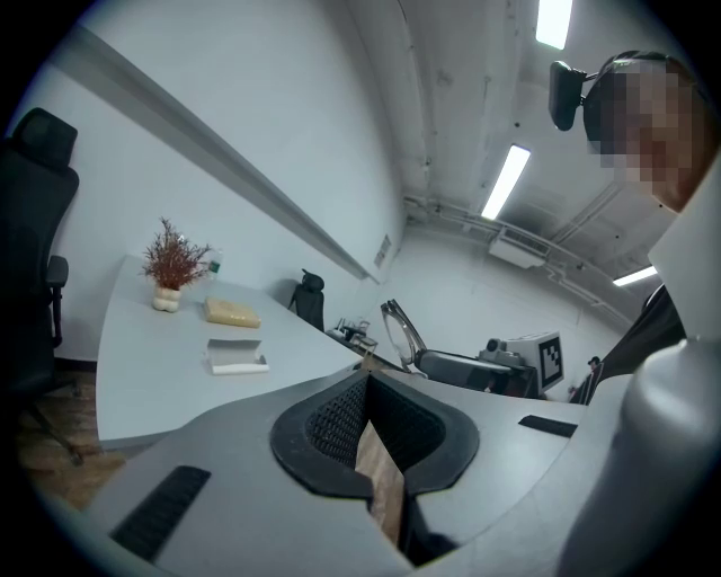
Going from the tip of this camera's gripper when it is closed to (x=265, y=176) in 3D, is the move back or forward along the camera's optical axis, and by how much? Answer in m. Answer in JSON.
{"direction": "forward", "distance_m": 0.737}

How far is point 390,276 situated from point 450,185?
205.5cm

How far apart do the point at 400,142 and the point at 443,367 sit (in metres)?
2.646

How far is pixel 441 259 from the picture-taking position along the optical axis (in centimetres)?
329.6

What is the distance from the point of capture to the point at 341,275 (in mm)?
2400

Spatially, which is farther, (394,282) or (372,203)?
(394,282)

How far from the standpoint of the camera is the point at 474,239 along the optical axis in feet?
10.218

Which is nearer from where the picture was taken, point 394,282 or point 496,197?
point 496,197

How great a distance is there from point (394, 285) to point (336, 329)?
151.2 centimetres

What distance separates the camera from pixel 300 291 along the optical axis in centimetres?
137.9

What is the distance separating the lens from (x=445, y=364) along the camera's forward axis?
0.525 ft

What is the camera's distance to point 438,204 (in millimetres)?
2501

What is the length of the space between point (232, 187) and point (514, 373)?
1.394 metres

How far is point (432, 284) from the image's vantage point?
10.724ft

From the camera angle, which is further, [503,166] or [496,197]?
[496,197]

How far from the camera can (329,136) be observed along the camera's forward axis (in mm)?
1096

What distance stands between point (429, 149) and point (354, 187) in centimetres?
114.7

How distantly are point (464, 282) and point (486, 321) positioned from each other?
2.828ft

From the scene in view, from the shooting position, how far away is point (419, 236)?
3524mm

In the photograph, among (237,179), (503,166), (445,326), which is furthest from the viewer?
(445,326)

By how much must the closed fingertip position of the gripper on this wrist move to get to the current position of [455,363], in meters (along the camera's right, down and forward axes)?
(0.084, 0.025, 0.046)

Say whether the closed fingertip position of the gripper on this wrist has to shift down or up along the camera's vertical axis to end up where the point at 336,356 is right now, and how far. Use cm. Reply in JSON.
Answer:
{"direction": "down", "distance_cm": 28.9}

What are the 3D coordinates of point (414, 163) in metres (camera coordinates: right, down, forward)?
(0.691, -1.792, 2.108)

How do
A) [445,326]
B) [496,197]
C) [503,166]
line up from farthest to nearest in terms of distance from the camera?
[445,326], [496,197], [503,166]

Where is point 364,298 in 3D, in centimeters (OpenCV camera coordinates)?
(-3.3, 20.2, 325.5)

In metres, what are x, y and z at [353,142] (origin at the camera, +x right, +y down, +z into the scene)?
(-0.124, -1.383, 1.335)

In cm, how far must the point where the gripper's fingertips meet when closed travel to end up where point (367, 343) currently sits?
277.7
